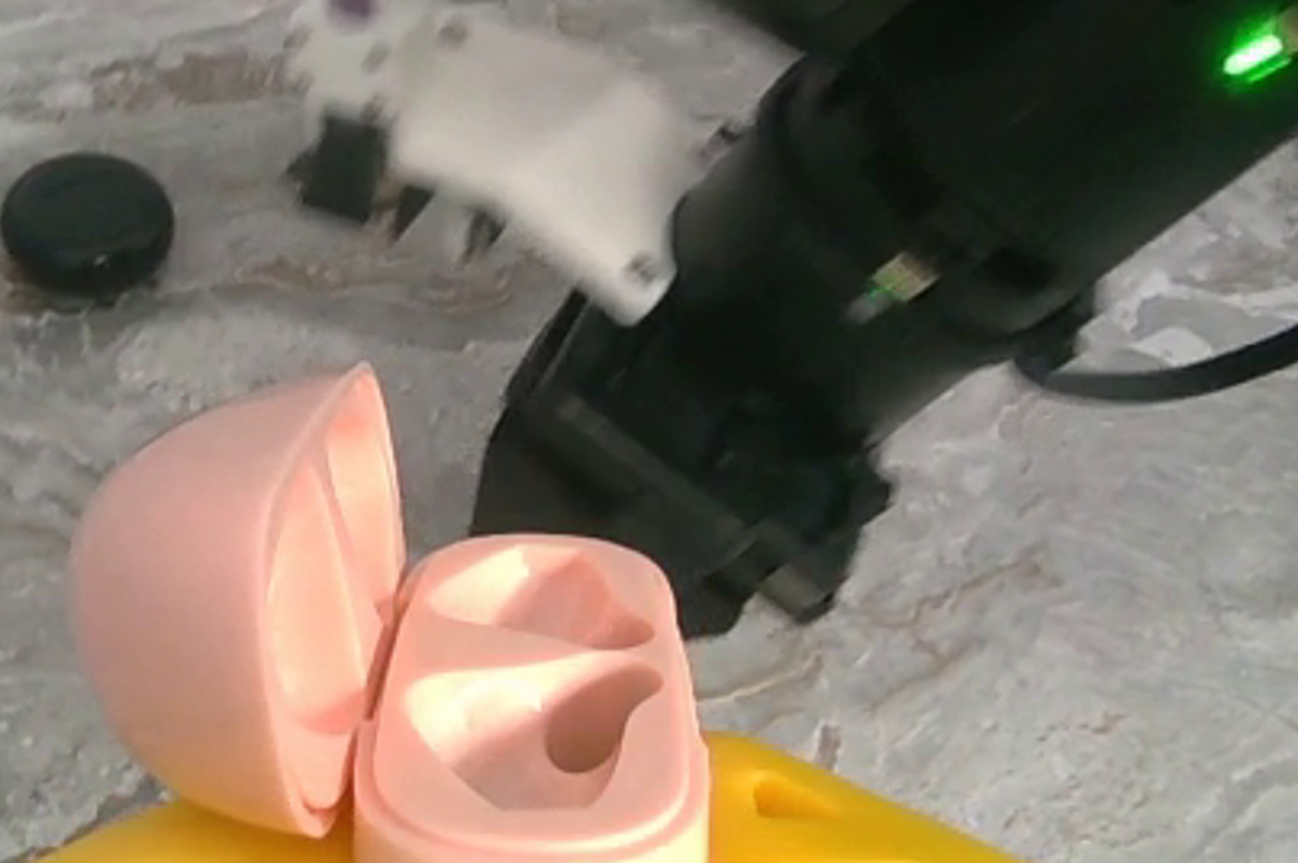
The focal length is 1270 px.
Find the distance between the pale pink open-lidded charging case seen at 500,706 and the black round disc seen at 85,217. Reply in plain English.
Straight-line distance, the pale pink open-lidded charging case seen at 500,706 to the black round disc seen at 85,217: 319 millimetres.

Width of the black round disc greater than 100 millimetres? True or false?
false

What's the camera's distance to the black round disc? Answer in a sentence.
The depth at the black round disc is 367 millimetres.

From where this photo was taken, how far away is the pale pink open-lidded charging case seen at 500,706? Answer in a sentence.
Relative to the camera, the pale pink open-lidded charging case seen at 500,706 sits at a depth of 78 millimetres.

